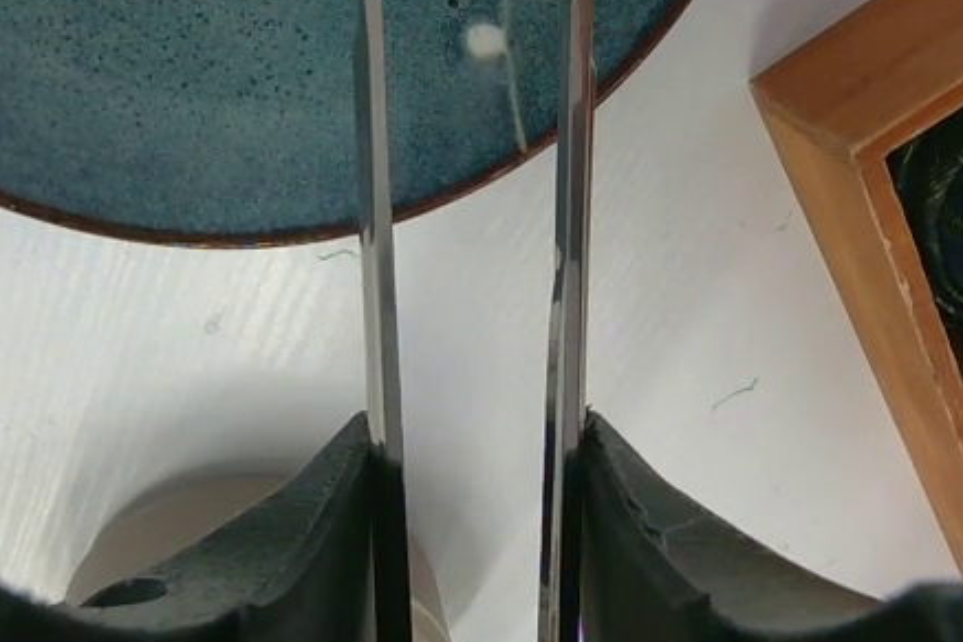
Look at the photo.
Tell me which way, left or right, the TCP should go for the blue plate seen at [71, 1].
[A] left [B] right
[A]
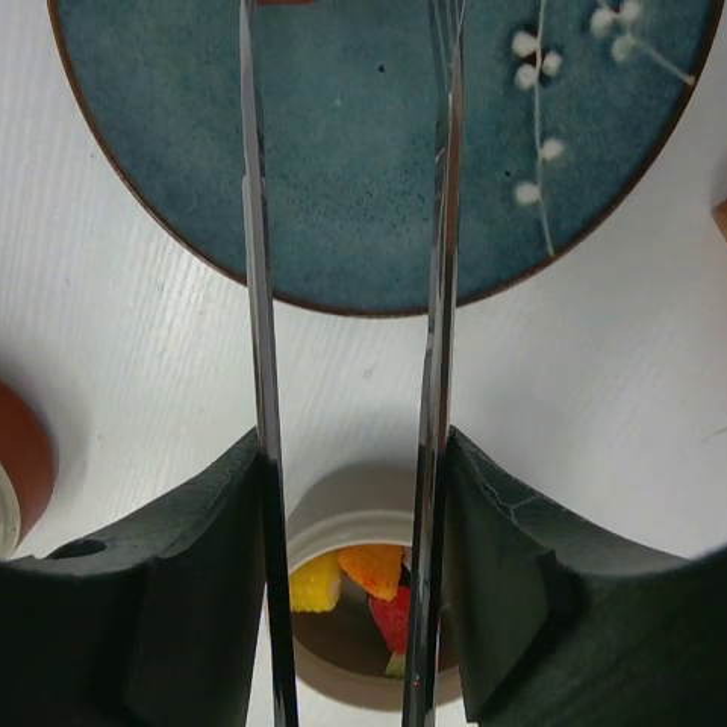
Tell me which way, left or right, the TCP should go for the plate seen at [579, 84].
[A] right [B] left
[A]
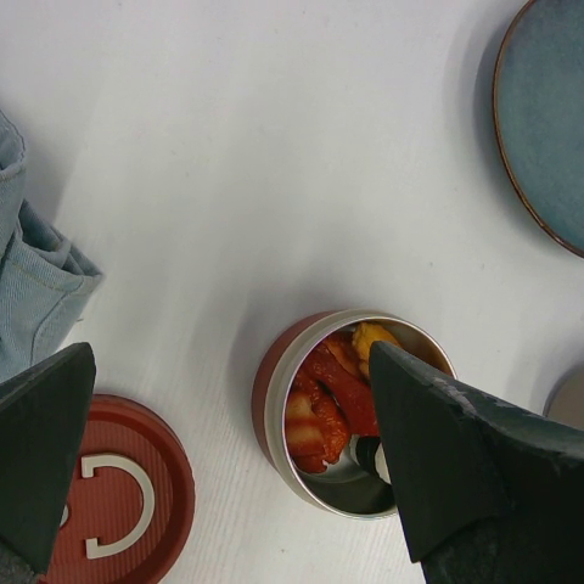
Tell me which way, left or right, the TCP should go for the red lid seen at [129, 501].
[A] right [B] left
[B]
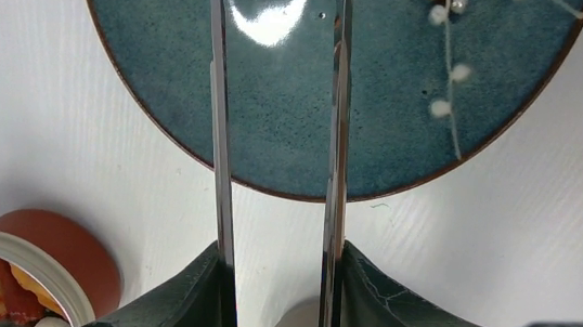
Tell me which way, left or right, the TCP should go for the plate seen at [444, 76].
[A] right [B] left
[A]
